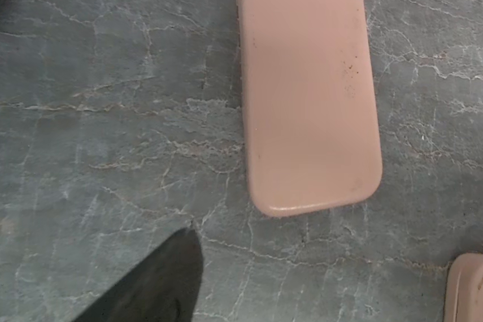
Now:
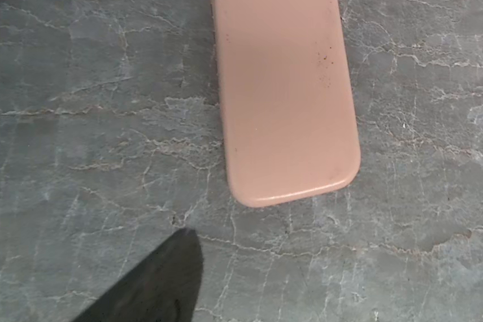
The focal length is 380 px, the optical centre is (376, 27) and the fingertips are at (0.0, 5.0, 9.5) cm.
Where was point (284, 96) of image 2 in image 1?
[307, 104]
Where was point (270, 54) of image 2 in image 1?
[295, 59]
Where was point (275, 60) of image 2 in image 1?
[300, 66]
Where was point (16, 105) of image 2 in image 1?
[39, 100]
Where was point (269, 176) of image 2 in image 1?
[290, 185]
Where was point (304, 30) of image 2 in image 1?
[330, 37]
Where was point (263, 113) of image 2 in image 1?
[285, 119]
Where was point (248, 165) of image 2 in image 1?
[270, 172]
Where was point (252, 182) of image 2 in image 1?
[273, 190]
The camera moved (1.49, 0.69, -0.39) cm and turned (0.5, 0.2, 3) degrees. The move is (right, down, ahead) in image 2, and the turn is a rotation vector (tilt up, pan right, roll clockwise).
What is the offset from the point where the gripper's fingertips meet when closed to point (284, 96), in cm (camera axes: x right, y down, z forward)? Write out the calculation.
Match in image 1: (307, 104)
Lens distortion: small
Without the rotation = (307, 104) rotated by (-0.5, -0.2, -3) degrees = (310, 111)
Shift in x = 310 - 284 = 26 px
Pixels from centre = 310 - 376 = -66 px
Depth = (focal length * move right - pixels from centre * move ahead) / shift = (380 * 1.49 - (-66) * (-0.39)) / 26 = (566.2 - 25.74) / 26 = 540.46 / 26 = 20.8 cm
Right of the camera ≈ -5.0 cm
Down from the camera ≈ 3.5 cm
From the fingertips = (right, down, depth) - fingertips = (-5.0, 3.5, 20.8) - (0.0, 5.0, 9.5) = (-5.0, -1.5, 11.3) cm
If I closed now, would that point be between the fingertips? no
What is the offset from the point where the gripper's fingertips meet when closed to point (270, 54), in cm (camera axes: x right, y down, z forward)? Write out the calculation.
Match in image 1: (295, 59)
Lens distortion: small
Without the rotation = (295, 59) rotated by (-0.5, -0.2, -3) degrees = (295, 67)
Shift in x = 295 - 270 = 25 px
Pixels from centre = 295 - 376 = -81 px
Depth = (focal length * move right - pixels from centre * move ahead) / shift = (380 * 1.49 - (-81) * (-0.39)) / 25 = (566.2 - 31.59) / 25 = 534.61 / 25 = 21.4 cm
Right of the camera = (x - centre x) * depth / focal length = (270 - 376) * 21.4 / 380 = -6.0 cm
Down from the camera = (y - centre y) * depth / focal length = (54 - 27) * 21.4 / 380 = 1.5 cm
From the fingertips = (right, down, depth) - fingertips = (-6.0, 1.5, 21.4) - (0.0, 5.0, 9.5) = (-6.0, -3.5, 11.9) cm
If I closed now, would that point be between the fingertips? no
